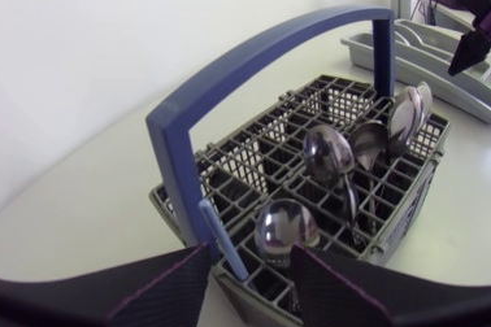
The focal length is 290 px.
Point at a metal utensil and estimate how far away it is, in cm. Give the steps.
Pixel: (286, 229)
Edges: (257, 250), (309, 210)
Apparent span = √((309 - 257)² + (250 - 210)²) = 66 px
True span ≈ 3.5 cm
Depth = focal length · true span / apparent span = 290 · 3.5 / 66 = 15.4 cm
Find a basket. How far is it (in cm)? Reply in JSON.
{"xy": [246, 173], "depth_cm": 21.8}
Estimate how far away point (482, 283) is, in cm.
21.2
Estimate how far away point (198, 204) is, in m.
0.131
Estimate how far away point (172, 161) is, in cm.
11.2
